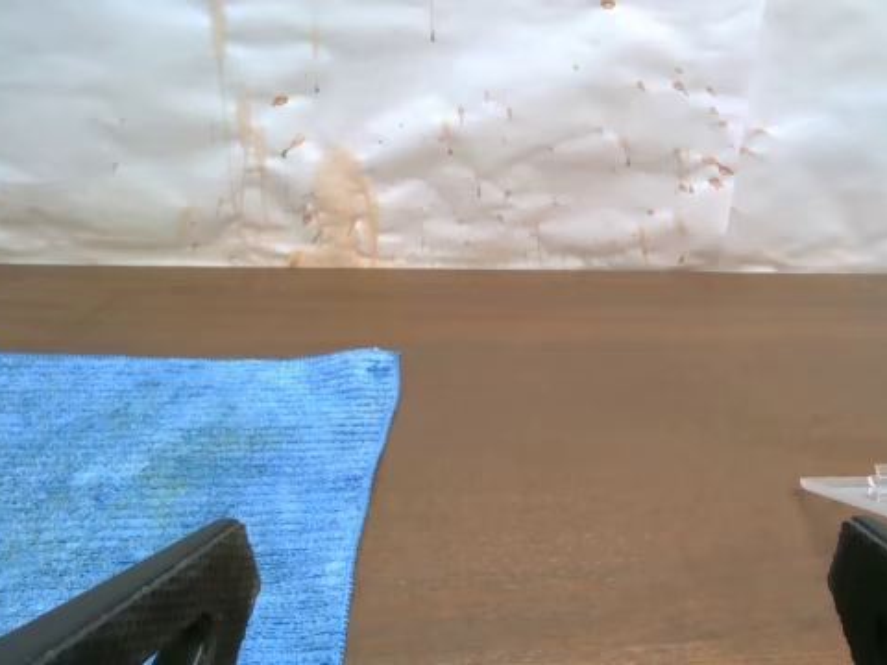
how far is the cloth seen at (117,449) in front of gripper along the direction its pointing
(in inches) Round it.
About 8 in.
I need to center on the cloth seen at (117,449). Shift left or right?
My answer: left.
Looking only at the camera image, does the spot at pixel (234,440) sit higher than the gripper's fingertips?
Yes.
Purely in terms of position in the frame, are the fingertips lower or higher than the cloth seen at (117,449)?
In the frame, the fingertips appear lower than the cloth seen at (117,449).
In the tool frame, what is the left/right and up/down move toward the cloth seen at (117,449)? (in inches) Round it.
Move 10 in left and 6 in down.
